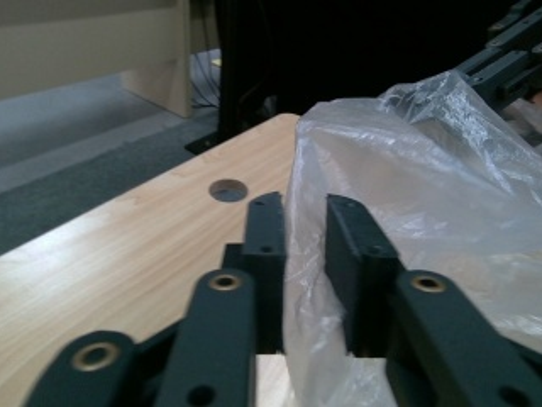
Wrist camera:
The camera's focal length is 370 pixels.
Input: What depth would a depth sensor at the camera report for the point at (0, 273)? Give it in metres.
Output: About 0.33 m.
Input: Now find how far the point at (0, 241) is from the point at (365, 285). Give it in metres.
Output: About 1.46 m.
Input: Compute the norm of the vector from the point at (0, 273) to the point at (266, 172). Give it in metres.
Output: About 0.32 m.
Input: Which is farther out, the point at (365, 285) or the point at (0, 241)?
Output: The point at (0, 241).
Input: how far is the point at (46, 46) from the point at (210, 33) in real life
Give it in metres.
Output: About 0.81 m.
